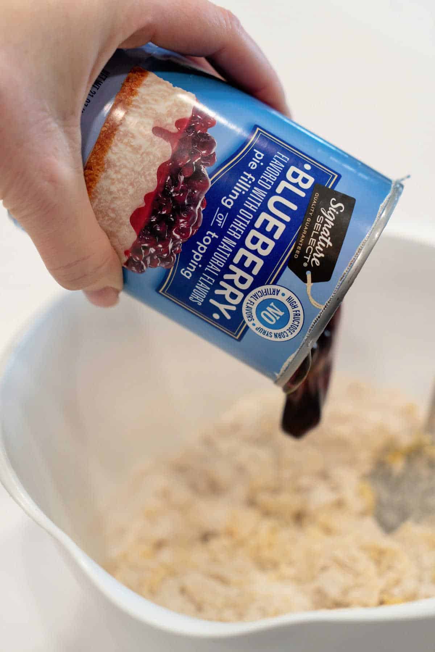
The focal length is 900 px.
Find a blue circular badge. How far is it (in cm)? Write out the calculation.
Pixel: (273, 313)
Edge pixels: (246, 297), (301, 328)
Apparent size = sqrt((301 - 246)^2 + (328 - 297)^2) = 63 px
Actual size ≈ 2.3 cm
Depth = focal length * actual size / apparent size = 900 * 2.3 / 63 = 32.9 cm
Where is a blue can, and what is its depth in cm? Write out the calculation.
Pixel: (227, 207)
Edge pixels: (97, 79), (332, 313)
Apparent size = sqrt((332 - 97)^2 + (313 - 79)^2) = 332 px
Actual size ≈ 11.8 cm
Depth = focal length * actual size / apparent size = 900 * 11.8 / 332 = 32.0 cm
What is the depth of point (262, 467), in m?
0.491
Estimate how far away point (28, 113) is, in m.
0.289
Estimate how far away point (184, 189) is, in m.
0.317
